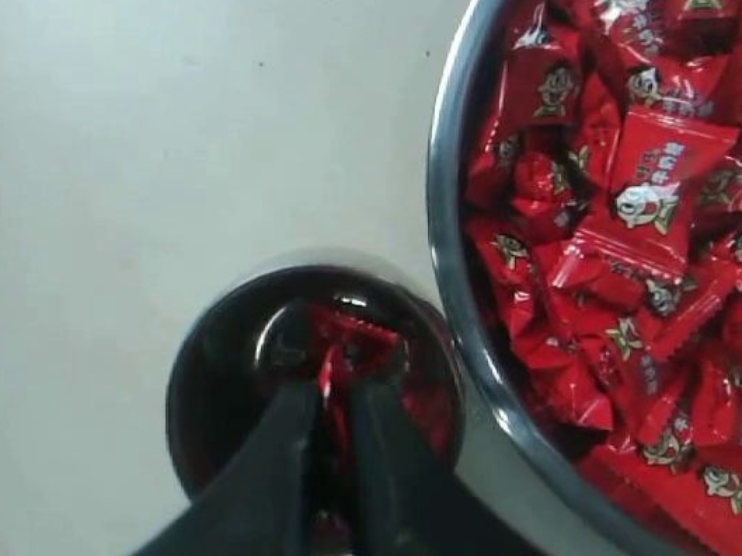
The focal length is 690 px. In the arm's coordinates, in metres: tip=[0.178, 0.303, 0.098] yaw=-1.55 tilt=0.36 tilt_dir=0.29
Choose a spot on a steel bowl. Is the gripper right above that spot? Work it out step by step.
Steel bowl: at (473, 66)
Going straight down, the gripper lands at: (364, 337)
Gap right in the image: about 0.031 m
Gap up in the image: about 0.081 m
Image right, in the arm's axes = (cos(yaw), sin(yaw)) = (cos(-1.55), sin(-1.55)) = (0.021, -1.000)
Image up, in the arm's axes = (-sin(yaw), cos(yaw)) = (1.000, 0.021)
Move = gap right * image right + gap up * image up = 0.031 * (0.021, -1.000) + 0.081 * (1.000, 0.021) = (0.082, -0.029) m
Target = tip + move = (0.178, 0.303) + (0.082, -0.029) = (0.260, 0.274) m
Length of the move = sqrt(0.082^2 + (-0.029)^2) = 0.087 m
Lined up (within 0.02 m)? 0.087 >= 0.02, so no
